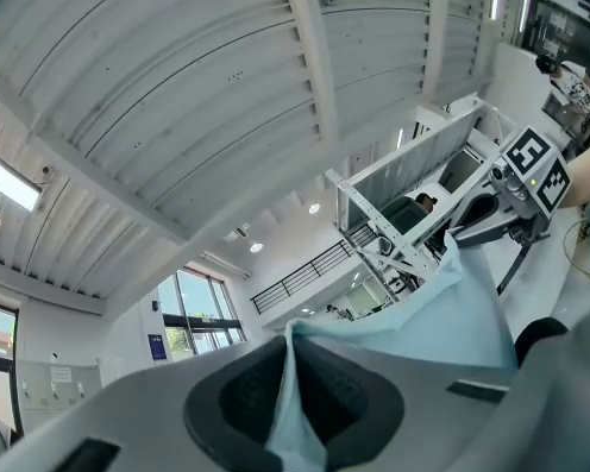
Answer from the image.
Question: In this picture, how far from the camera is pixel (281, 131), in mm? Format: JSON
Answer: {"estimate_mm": 1589}

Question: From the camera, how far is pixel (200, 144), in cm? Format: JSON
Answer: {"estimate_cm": 128.9}

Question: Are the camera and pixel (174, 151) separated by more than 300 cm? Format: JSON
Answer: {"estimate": false}

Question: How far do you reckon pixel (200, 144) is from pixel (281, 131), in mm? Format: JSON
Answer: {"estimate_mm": 754}

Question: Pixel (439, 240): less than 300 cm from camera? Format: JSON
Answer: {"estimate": true}

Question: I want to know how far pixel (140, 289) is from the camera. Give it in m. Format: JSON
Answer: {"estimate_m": 1.725}

